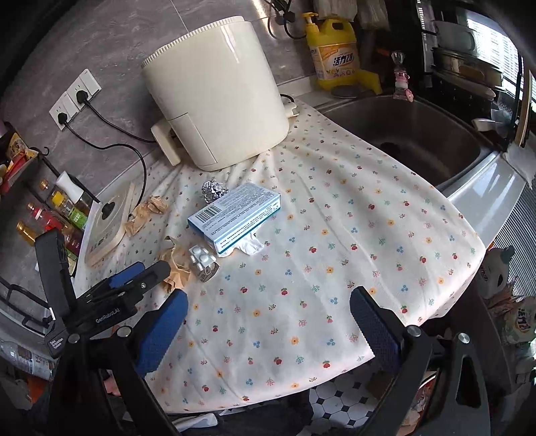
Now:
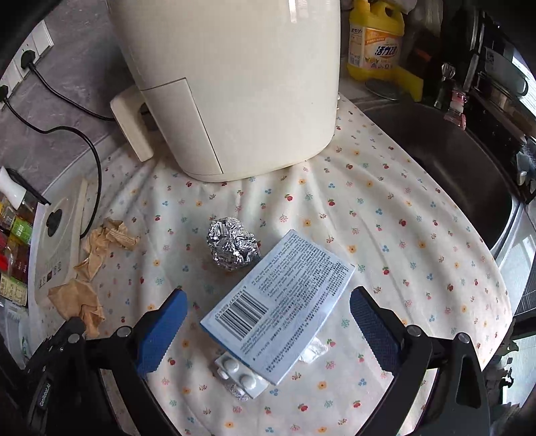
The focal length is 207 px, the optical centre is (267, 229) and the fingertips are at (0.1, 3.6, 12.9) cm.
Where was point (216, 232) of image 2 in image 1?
[206, 186]
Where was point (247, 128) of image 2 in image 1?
[223, 134]
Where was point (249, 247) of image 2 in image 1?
[221, 190]
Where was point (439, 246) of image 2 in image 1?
[359, 180]
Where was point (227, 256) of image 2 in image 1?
[210, 195]
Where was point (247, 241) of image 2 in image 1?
[221, 188]
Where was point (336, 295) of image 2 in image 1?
[262, 205]
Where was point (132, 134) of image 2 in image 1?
[166, 149]
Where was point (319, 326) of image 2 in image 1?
[246, 217]
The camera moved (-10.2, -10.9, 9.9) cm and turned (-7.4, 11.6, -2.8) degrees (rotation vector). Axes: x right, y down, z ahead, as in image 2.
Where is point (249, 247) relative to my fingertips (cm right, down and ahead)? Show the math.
In image 1: (221, 190)
Lens distortion: small
Corrected for the turn = (221, 190) rotated by (7.4, -11.6, 2.8) degrees = (175, 154)
Parallax in y = 154 - 247 = -93 px
Pixels from centre = 154 - 229 = -75 px
Depth = (focal length × move down - pixels from centre × move ahead) / parallax = (207 × (-10.9) - (-75) × 9.9) / (-93) = (-2256.3 - (-742.5)) / (-93) = -1513.8 / (-93) = 16.3 cm
Right of the camera = (x - centre x) × depth / focal length = (249 - 267) × 16.3 / 207 = -1.4 cm
Down from the camera = (y - centre y) × depth / focal length = (247 - 229) × 16.3 / 207 = 1.4 cm
From the fingertips = (right, down, depth) - fingertips = (-1.4, 1.4, 16.3) - (0.1, 3.6, 12.9) = (-1.5, -2.2, 3.4) cm
Would closing now pinch that exact spot? no
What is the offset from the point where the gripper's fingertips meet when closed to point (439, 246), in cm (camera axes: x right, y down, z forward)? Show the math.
In image 1: (359, 180)
Lens distortion: too large to triangulate
Depth by eye ≈ 15.7 cm
Right of the camera ≈ 17.5 cm
Down from the camera ≈ 1.7 cm
From the fingertips = (right, down, depth) - fingertips = (17.5, 1.7, 15.7) - (0.1, 3.6, 12.9) = (17.4, -1.9, 2.8) cm
Would closing now pinch that exact spot? no
